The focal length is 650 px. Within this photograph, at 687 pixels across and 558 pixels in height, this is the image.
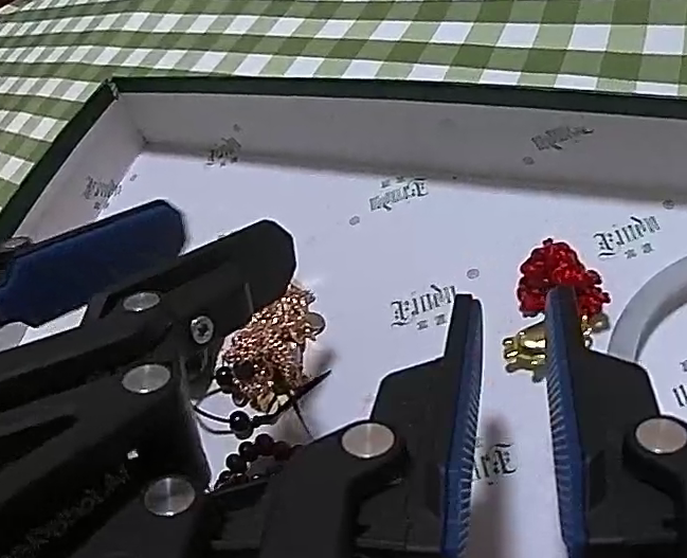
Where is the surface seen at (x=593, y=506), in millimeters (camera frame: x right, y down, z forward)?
(27, 28, 69)

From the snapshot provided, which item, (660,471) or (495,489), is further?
(495,489)

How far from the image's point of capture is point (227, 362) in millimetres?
184

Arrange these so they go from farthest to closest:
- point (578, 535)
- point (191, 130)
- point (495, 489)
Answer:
point (191, 130) → point (495, 489) → point (578, 535)

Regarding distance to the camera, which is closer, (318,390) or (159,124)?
(318,390)

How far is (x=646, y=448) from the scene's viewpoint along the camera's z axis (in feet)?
0.23

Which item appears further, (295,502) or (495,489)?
(495,489)

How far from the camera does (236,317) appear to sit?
5.08 inches

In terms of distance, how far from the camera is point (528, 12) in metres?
0.23

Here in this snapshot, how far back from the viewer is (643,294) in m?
0.15

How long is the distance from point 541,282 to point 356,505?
0.10m

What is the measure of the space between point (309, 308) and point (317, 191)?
0.04 metres

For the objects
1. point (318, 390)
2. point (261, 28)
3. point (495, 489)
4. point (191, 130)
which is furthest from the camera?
point (261, 28)

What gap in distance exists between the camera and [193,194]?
0.23m

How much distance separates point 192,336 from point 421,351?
0.234 ft

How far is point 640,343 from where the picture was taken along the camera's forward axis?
0.14 m

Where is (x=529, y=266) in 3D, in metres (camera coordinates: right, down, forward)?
(0.046, -0.003, 0.157)

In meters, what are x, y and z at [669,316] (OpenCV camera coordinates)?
(0.080, 0.012, 0.148)

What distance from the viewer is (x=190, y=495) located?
0.254 feet

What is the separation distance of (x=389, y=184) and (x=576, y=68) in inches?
3.18

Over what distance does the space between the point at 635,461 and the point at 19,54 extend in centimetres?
44.6

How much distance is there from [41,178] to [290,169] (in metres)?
0.10

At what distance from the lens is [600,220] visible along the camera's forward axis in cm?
17.1
